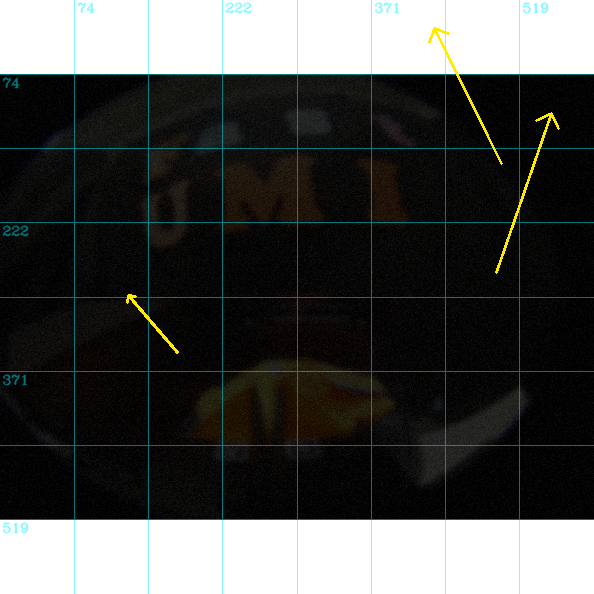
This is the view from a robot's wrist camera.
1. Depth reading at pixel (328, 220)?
636 millimeters.
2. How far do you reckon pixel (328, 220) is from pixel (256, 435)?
690 millimeters.
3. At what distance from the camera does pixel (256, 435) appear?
73 millimeters.
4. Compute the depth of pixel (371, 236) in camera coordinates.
640 millimeters.
